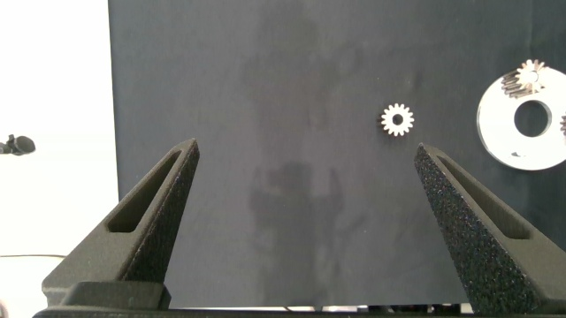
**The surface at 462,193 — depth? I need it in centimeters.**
About 9.1 cm

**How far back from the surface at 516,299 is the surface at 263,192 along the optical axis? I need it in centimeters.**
About 34.4 cm

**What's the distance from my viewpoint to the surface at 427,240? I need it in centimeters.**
About 40.0 cm

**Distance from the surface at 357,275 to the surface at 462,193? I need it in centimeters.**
About 35.5 cm

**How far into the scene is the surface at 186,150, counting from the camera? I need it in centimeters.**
About 11.1 cm

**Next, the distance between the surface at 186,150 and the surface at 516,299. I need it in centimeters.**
About 10.9 cm

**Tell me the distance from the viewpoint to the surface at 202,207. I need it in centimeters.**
About 41.7 cm

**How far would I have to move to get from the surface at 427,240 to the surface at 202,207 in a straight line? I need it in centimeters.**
About 32.4 cm

